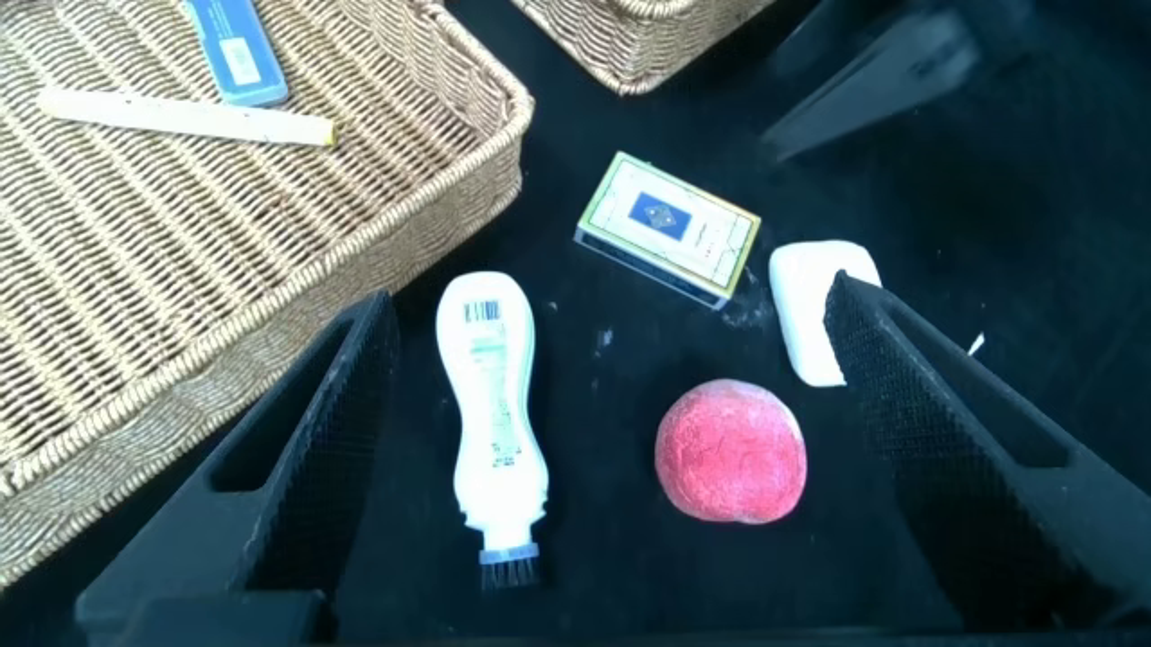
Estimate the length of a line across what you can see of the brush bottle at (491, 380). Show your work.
Real span ≈ 13.7 cm
Edge pixels: (479, 271), (511, 561)
Span in pixels = √((511 − 479)² + (561 − 271)²) = 292 px
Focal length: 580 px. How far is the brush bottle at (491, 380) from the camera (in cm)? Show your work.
Distance = focal length × real span ÷ span in pixels = 580 × 13.7 ÷ 292 = 27.2 cm
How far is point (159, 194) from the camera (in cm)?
31.3
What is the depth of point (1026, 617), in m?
0.07
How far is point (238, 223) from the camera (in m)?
0.31
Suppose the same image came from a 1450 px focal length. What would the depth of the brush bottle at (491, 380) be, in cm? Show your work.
Distance = focal length × real span ÷ span in pixels = 1450 × 13.7 ÷ 292 = 68.0 cm
